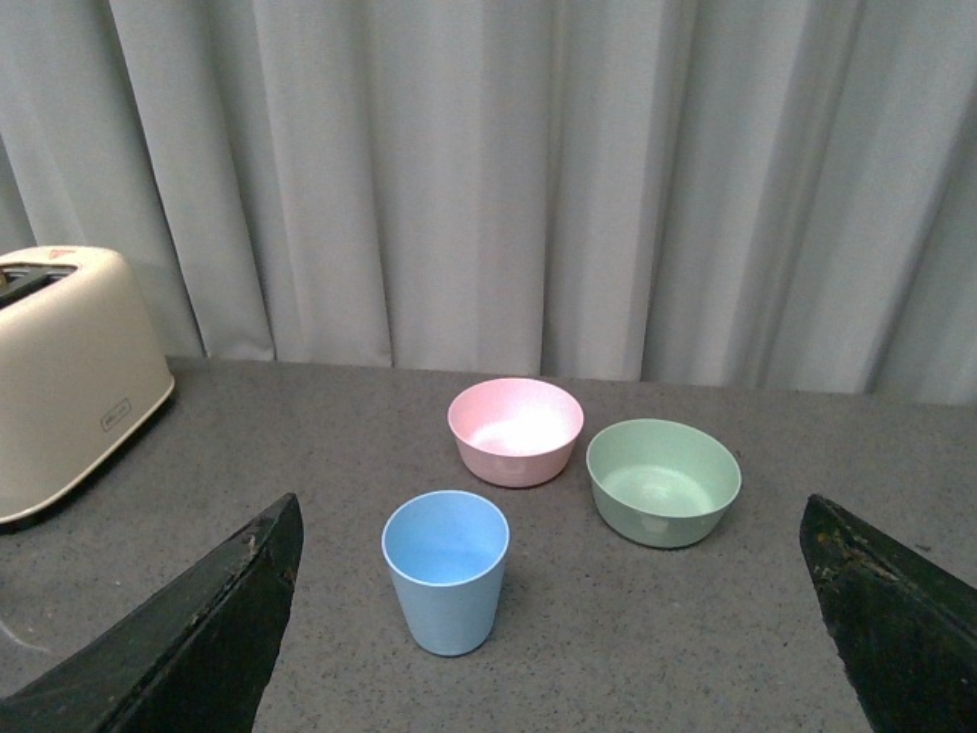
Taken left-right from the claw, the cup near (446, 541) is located 3.8 cm to the left.
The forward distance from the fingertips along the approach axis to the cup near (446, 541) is 22.3 cm.
